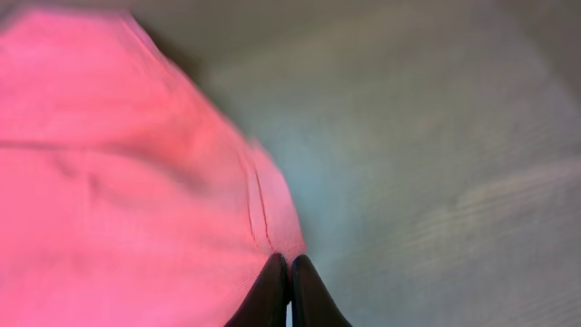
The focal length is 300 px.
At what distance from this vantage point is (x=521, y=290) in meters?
0.332

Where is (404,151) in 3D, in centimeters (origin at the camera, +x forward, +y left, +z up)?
(37.9, -15.0, 1.4)

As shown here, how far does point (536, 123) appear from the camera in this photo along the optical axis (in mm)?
375

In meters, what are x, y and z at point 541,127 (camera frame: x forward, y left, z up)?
(0.374, -0.325, 0.045)

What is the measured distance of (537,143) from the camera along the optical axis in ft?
1.212

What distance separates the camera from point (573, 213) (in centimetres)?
34.7

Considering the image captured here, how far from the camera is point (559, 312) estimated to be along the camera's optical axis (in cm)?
32.4

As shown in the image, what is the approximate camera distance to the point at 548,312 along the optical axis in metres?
0.324

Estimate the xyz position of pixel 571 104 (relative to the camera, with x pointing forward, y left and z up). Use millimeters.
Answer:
(379, -368, 76)

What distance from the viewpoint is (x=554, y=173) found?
35.9cm

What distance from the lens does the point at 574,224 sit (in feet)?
1.130

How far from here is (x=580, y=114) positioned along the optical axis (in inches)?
14.76
